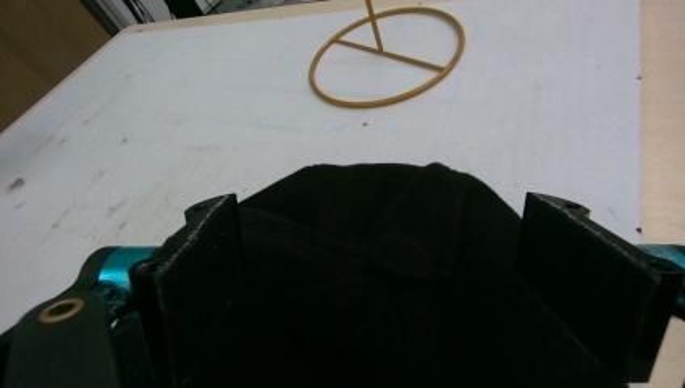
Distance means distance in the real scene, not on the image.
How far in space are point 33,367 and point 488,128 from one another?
267mm

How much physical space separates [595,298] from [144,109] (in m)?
0.506

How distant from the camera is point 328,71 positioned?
36.5 cm

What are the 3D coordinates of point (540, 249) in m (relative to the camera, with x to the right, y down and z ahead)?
(0.052, 0.015, 0.091)

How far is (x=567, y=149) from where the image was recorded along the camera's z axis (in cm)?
22.6

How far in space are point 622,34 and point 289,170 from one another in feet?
0.927

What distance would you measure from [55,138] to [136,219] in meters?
0.282

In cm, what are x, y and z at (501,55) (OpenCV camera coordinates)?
(13.7, -11.8, 29.9)

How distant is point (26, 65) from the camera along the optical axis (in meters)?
1.547

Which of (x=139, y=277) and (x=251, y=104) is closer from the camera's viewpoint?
(x=139, y=277)

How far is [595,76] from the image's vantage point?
10.02 inches

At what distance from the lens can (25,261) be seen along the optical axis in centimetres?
33.7

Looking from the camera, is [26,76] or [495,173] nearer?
[495,173]

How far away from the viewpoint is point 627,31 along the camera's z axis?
27.1 centimetres

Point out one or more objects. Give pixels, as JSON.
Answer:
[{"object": "base ring", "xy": [388, 59]}, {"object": "cap", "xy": [372, 267]}]

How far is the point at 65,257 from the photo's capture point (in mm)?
321

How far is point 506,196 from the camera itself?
0.724ft

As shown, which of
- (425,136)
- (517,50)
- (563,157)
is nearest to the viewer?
(563,157)
